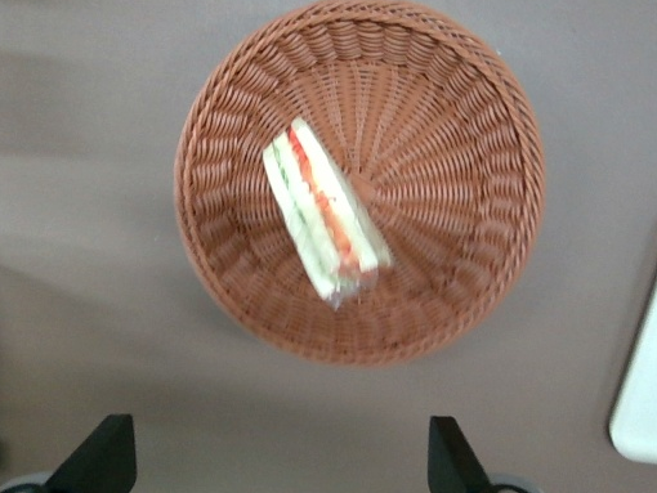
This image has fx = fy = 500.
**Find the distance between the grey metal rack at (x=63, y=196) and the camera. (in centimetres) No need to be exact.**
I don't see any grey metal rack in this image.

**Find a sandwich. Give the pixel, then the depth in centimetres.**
(x=323, y=215), 36 centimeters

